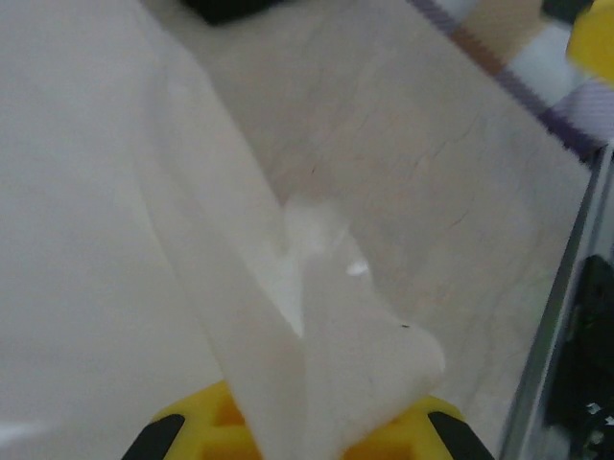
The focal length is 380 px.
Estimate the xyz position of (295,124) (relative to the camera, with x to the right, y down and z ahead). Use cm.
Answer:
(-0.5, -9.4, 33.0)

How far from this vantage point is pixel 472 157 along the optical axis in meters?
0.400

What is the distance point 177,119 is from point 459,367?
29.1cm

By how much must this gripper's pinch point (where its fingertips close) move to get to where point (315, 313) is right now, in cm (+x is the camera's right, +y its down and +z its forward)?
(0.9, 2.1, 16.4)

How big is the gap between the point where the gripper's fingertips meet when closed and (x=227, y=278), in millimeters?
163

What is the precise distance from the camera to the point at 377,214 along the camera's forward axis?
1.062 feet

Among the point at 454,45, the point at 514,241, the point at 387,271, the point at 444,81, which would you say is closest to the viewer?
the point at 387,271

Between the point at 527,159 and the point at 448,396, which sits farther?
the point at 527,159

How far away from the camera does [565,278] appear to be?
37.6 cm

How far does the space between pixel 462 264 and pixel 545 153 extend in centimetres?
23.0

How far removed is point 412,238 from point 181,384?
215 millimetres

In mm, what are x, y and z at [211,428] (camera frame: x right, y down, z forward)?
(-14, 32, 60)

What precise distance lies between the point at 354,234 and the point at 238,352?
13.2cm

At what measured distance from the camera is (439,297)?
1.025 ft

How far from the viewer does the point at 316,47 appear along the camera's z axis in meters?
0.378

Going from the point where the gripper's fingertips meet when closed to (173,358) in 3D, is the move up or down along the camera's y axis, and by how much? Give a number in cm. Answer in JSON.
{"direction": "down", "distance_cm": 4.1}

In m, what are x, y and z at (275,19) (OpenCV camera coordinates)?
(-0.026, -0.211, 0.373)

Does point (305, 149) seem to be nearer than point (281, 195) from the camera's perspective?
No

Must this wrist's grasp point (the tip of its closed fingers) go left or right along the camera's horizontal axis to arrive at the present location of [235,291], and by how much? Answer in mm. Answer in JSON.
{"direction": "left", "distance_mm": 44}

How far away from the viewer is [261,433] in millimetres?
61

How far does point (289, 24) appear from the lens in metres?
0.378

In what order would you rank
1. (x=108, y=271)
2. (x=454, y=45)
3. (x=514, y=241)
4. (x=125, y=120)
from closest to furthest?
(x=108, y=271) < (x=125, y=120) < (x=514, y=241) < (x=454, y=45)

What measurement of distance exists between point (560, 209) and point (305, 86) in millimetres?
317

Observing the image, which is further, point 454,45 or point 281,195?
point 454,45

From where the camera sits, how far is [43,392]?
197mm

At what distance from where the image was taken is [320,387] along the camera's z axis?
0.072 m

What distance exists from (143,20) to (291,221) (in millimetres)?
214
